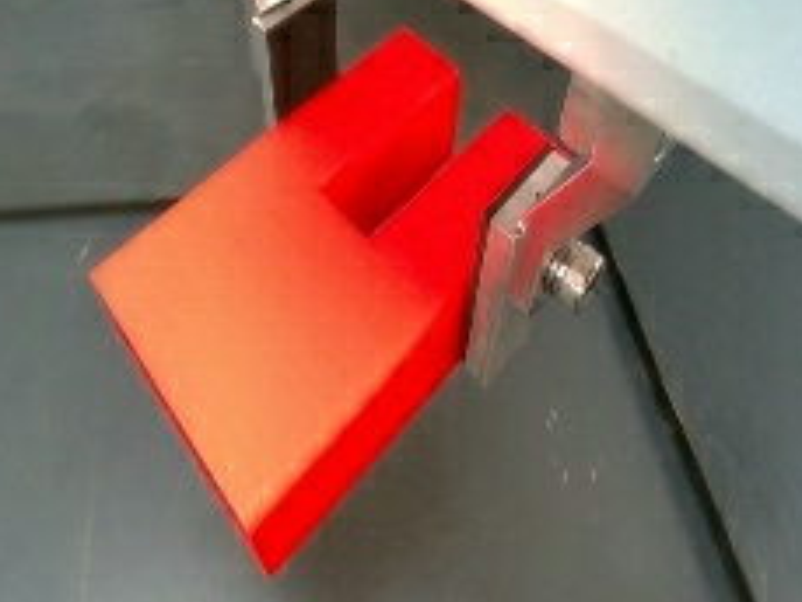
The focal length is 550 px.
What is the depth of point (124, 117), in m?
0.266
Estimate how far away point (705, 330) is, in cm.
23.9
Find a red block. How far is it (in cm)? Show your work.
Position in the image: (302, 306)
Edges: (179, 423), (540, 135)
Span in pixels = √((540 − 179)² + (423 − 135)²) = 462 px
Actual span ≈ 10.4 cm
Distance from the camera = focal length × actual span / span in pixels = 550 × 10.4 / 462 = 12.4 cm
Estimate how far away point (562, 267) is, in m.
0.114
